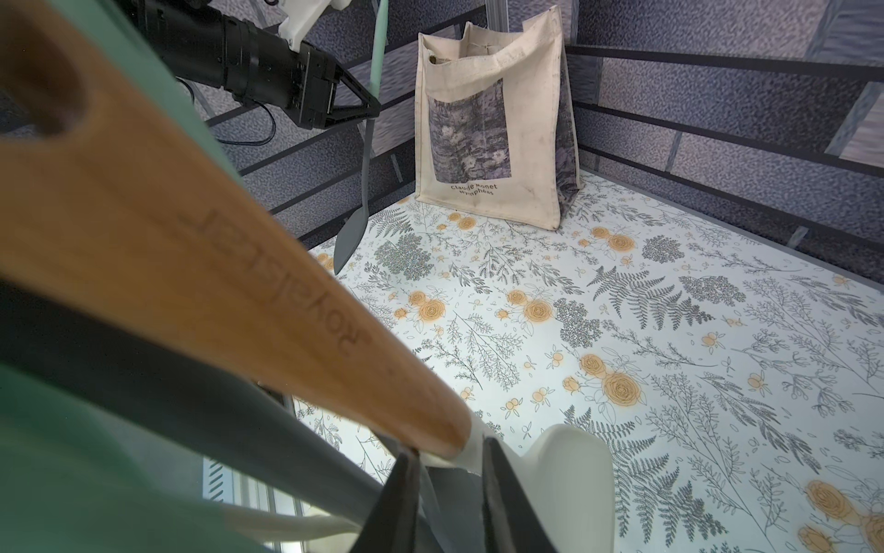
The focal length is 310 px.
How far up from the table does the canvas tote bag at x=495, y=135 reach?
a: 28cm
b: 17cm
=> a
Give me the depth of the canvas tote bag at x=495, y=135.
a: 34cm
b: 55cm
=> b
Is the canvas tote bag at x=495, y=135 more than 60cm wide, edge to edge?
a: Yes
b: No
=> b
